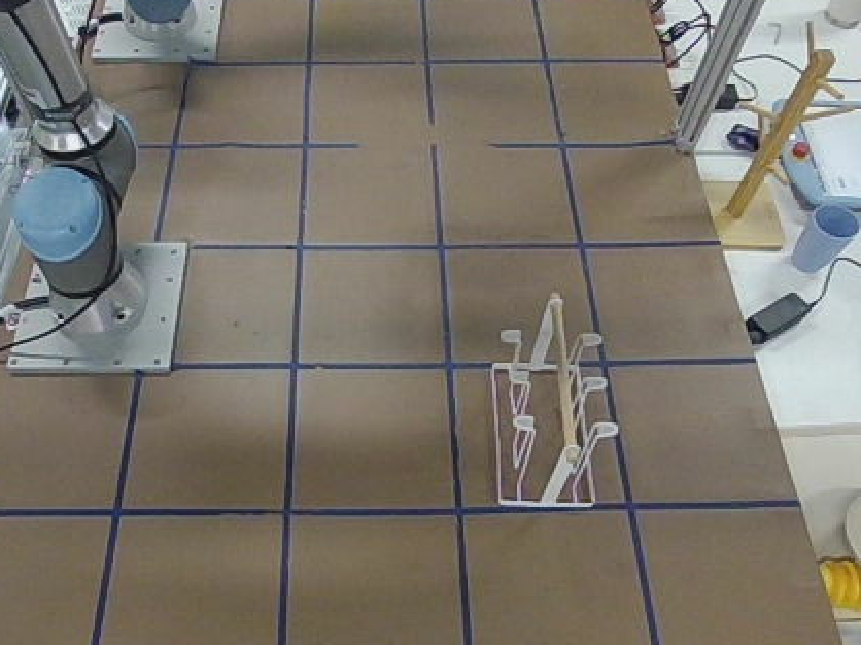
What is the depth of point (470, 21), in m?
1.613
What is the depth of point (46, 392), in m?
1.159
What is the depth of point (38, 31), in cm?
92.8
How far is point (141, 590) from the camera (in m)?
1.009
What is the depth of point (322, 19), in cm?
162.1
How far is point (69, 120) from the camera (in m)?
1.033
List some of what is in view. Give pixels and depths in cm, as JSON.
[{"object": "black power adapter", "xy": [791, 308], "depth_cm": 130.4}, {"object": "wooden mug tree stand", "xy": [746, 211], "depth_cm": 140.7}, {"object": "yellow spiral toy", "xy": [847, 586], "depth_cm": 104.2}, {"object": "white wire cup rack", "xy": [546, 435], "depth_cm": 111.5}, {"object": "blue cup on desk", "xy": [831, 227], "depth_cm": 130.8}]
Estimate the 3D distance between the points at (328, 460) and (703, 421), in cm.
55.7
